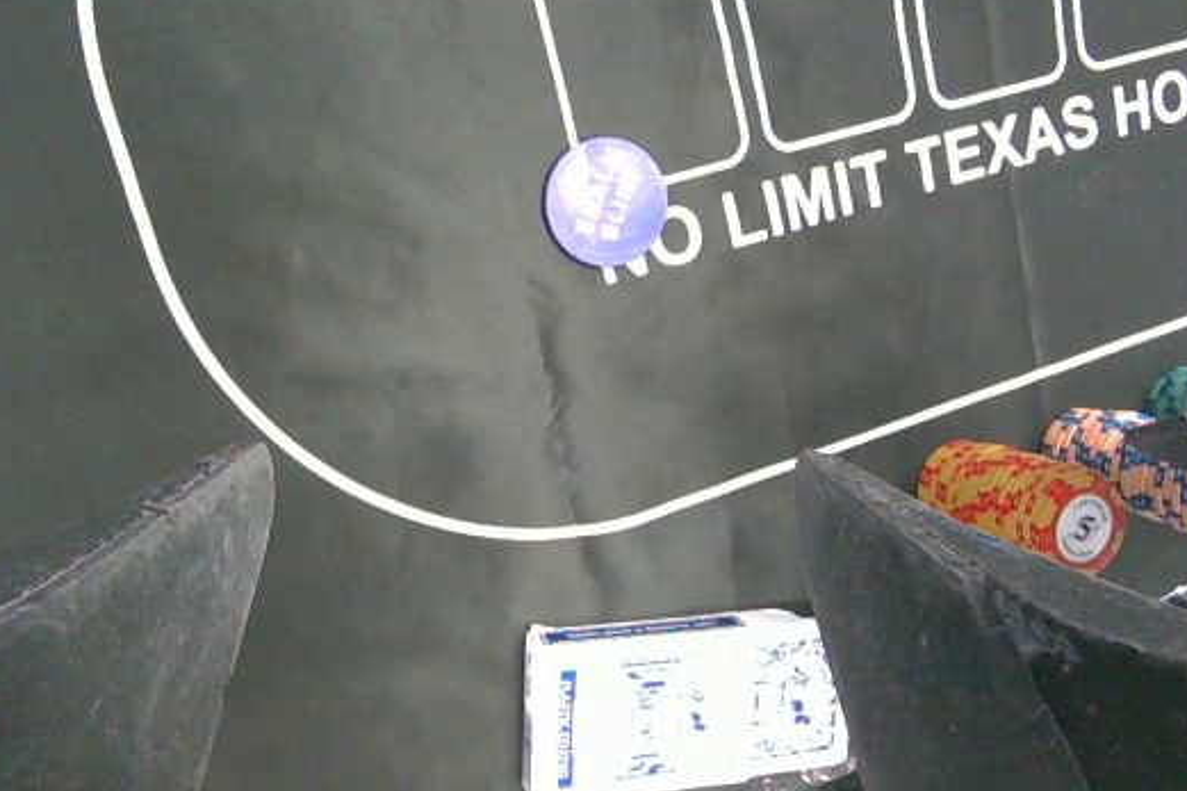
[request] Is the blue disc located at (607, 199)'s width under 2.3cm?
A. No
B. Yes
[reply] A. No
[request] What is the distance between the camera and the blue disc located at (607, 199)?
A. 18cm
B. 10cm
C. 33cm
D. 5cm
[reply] C. 33cm
